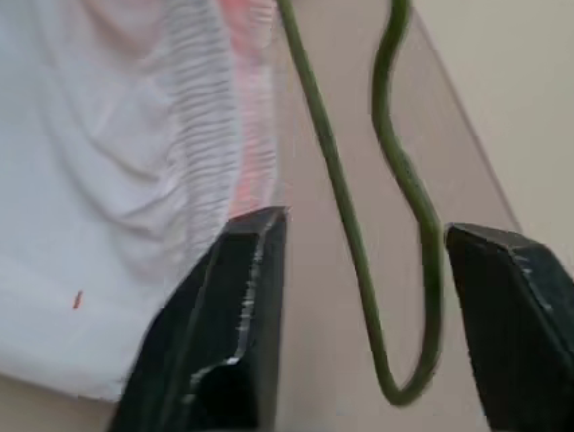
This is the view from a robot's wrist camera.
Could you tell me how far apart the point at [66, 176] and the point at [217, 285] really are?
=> 5.4 in
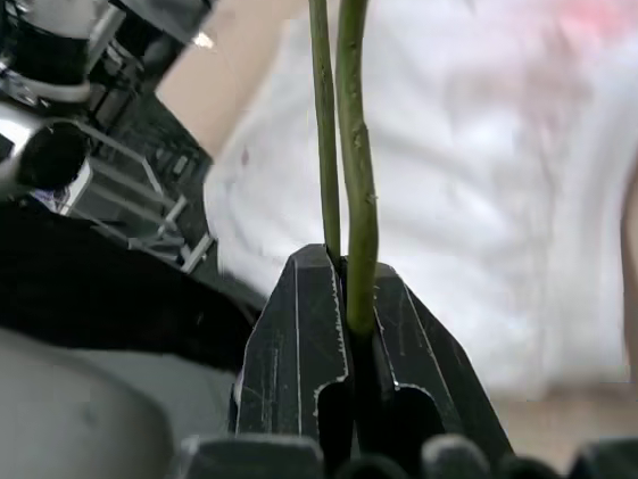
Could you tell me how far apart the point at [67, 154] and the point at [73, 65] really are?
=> 3.0 in
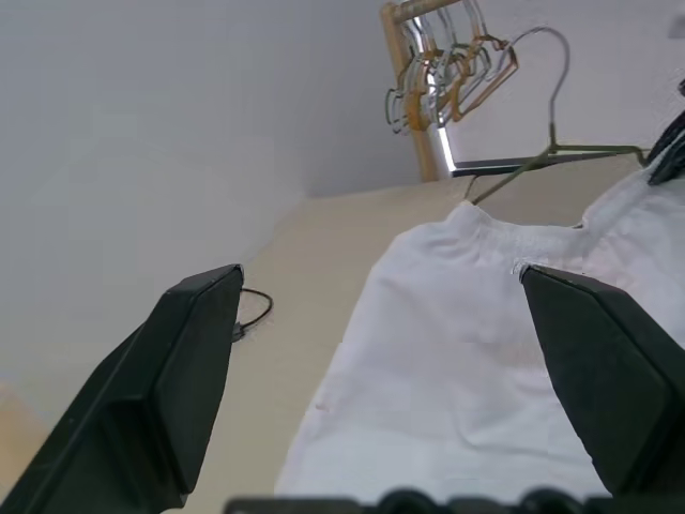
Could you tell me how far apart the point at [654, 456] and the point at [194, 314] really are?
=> 3.0 in
